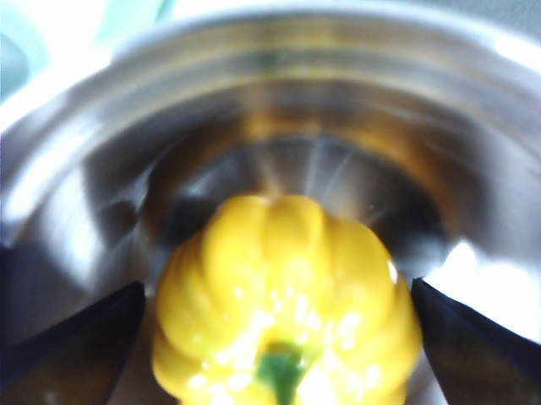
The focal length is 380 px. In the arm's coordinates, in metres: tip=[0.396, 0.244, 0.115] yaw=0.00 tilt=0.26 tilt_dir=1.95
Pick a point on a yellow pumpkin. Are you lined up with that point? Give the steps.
Yellow pumpkin: at (287, 286)
Going straight down, the gripper lands at: (280, 292)
Gap right in the image ≈ 0.004 m
Gap up in the image ≈ 0.014 m
Image right, in the arm's axes = (cos(yaw), sin(yaw)) = (cos(0.00), sin(0.00)) = (1.000, 0.000)
Image up, in the arm's axes = (-sin(yaw), cos(yaw)) = (0.000, 1.000)
Move = gap right × image right + gap up × image up = 0.004 × (1.000, 0.000) + 0.014 × (0.000, 1.000) = (0.004, 0.014) m
Goal = tip + move = (0.396, 0.244) + (0.004, 0.014) = (0.400, 0.258) m
Length of the move = √(0.004² + 0.014²) = 0.015 m
Lined up (within 0.02 m)? 0.015 < 0.02, so yes
